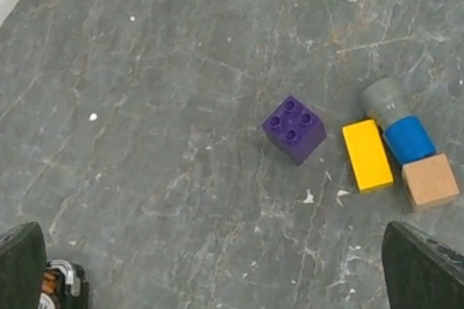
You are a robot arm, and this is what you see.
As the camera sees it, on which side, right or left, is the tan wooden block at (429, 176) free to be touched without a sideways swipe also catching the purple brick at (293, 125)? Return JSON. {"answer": "right"}
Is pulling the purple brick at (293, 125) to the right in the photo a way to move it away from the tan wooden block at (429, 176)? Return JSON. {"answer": "no"}
